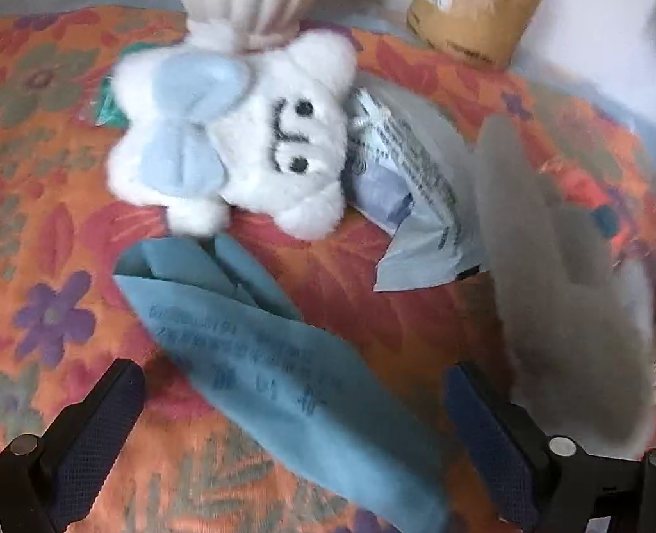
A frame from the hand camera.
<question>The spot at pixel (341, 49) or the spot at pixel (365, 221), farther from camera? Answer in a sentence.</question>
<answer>The spot at pixel (365, 221) is farther.</answer>
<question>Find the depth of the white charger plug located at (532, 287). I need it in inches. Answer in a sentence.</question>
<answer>I can't answer that: there isn't a white charger plug in the photo.</answer>
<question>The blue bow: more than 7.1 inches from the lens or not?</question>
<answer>No.</answer>
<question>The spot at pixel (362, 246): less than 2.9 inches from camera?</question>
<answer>No.</answer>
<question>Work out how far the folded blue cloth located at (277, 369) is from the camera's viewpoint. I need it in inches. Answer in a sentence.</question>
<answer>It's 4.2 inches away.</answer>
